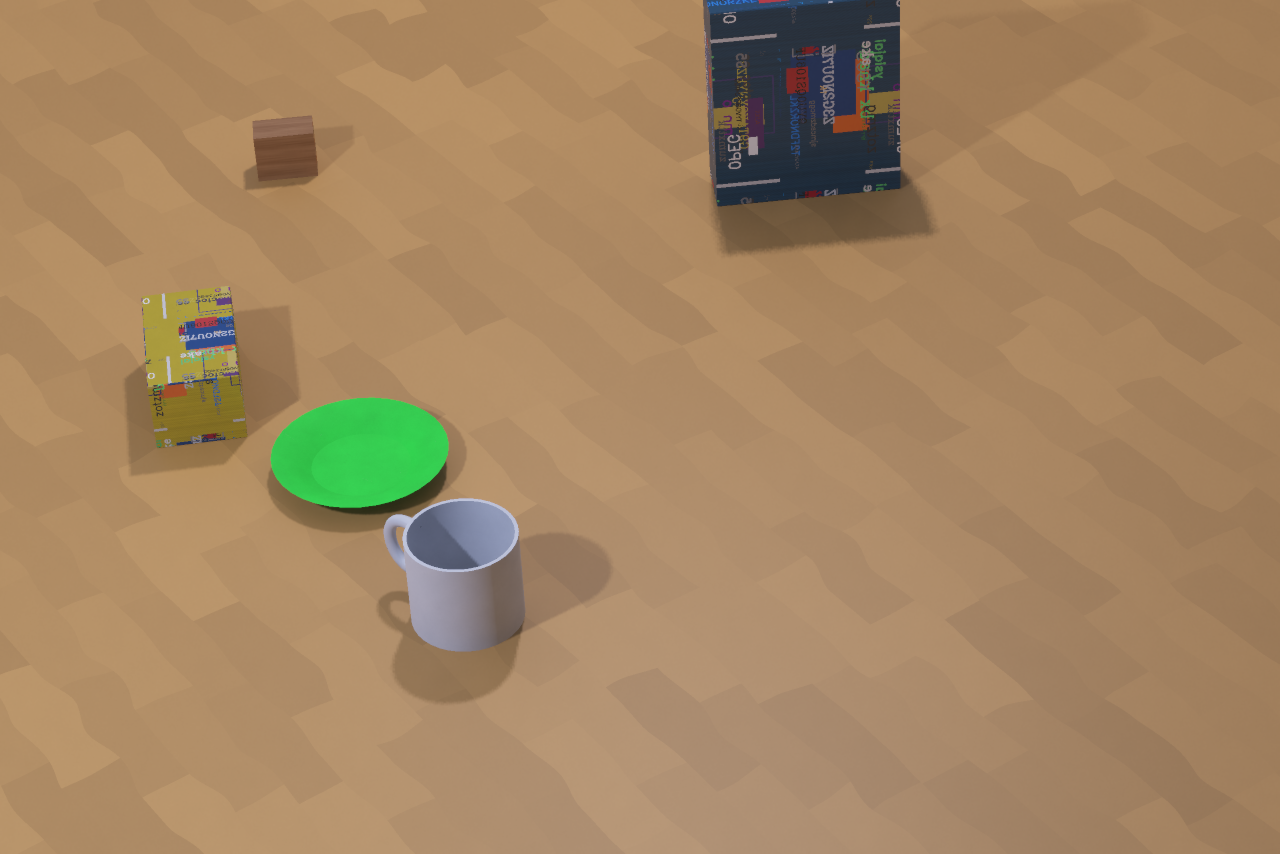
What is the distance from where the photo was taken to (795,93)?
3304 mm

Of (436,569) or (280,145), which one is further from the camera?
(280,145)

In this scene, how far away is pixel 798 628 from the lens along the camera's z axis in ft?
9.515

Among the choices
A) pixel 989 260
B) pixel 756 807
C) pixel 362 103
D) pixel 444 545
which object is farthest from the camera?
pixel 362 103

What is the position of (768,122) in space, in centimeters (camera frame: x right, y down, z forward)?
(11.6, -27.4, 332.0)

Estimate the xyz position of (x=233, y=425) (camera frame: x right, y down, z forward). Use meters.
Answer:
(-0.344, -0.001, 3.118)

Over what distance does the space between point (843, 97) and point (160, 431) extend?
2.261 feet

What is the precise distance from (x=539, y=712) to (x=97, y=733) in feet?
1.118

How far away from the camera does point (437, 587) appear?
286.1 cm

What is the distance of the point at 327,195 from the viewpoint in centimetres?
341.4

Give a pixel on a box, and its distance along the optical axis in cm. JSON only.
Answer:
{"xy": [193, 367], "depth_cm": 309.9}

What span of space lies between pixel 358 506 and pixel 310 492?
0.049m

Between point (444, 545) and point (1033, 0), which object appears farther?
point (1033, 0)

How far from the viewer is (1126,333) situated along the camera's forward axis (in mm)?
3188

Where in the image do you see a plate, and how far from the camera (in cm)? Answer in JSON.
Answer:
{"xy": [359, 452], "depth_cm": 309.8}

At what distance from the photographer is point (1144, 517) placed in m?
2.989

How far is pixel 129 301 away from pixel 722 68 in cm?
56.8

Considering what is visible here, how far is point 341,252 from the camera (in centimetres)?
334.0

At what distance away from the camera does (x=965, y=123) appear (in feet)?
11.356
